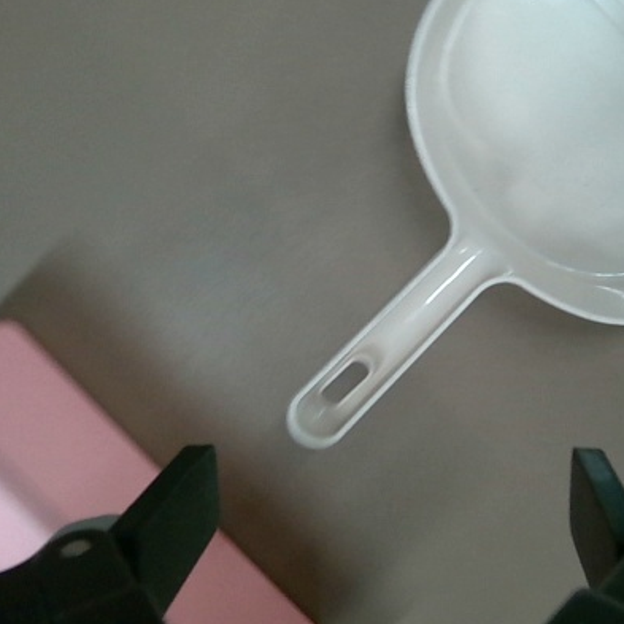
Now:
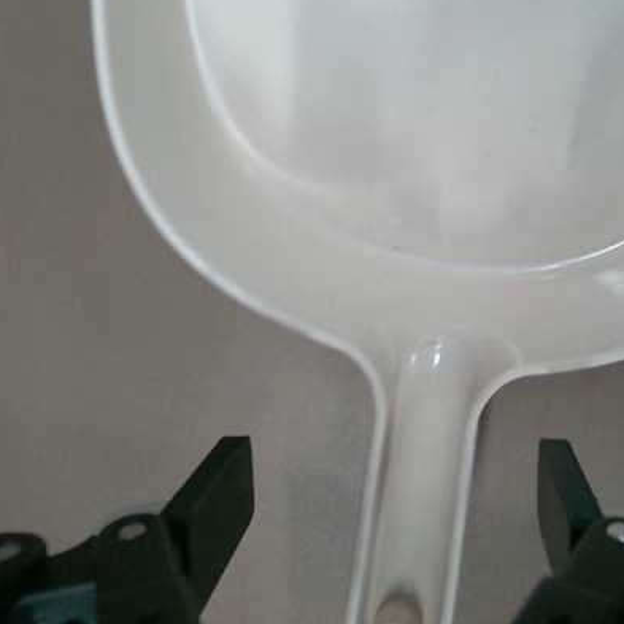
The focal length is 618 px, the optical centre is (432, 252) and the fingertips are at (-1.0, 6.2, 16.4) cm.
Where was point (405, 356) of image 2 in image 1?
[464, 243]
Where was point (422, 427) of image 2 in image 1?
[451, 275]
